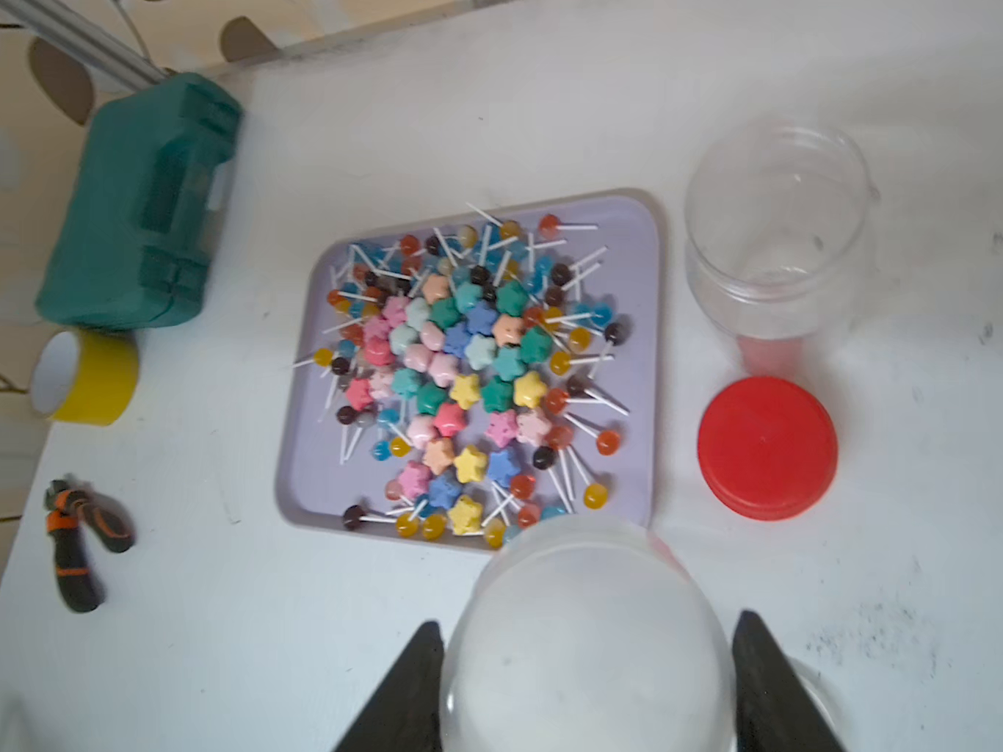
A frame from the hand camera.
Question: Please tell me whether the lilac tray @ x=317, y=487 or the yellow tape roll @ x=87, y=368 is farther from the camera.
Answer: Farther: the yellow tape roll

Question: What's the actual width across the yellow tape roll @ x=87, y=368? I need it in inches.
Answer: I'd put it at 4.1 in.

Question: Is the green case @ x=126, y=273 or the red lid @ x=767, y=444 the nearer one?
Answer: The red lid is in front.

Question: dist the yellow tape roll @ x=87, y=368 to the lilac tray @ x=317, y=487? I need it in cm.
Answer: Best guess: 29.8 cm.

